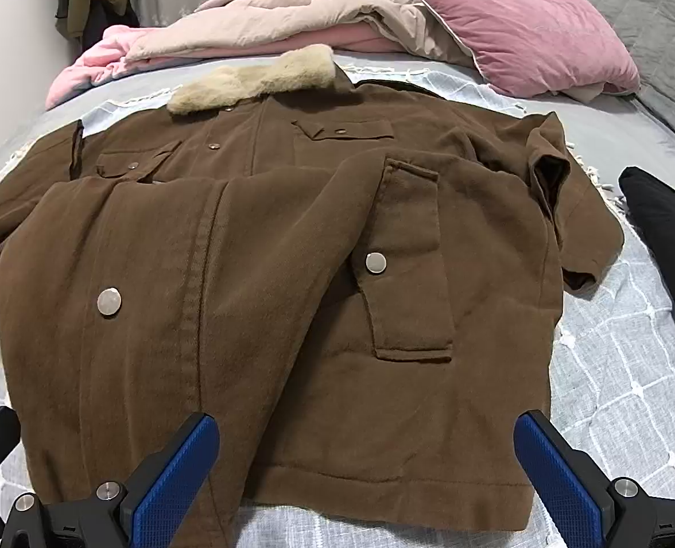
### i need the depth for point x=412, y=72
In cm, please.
62.4 centimetres

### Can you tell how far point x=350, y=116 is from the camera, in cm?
41.6 centimetres

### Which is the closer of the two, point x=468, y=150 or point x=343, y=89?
point x=468, y=150

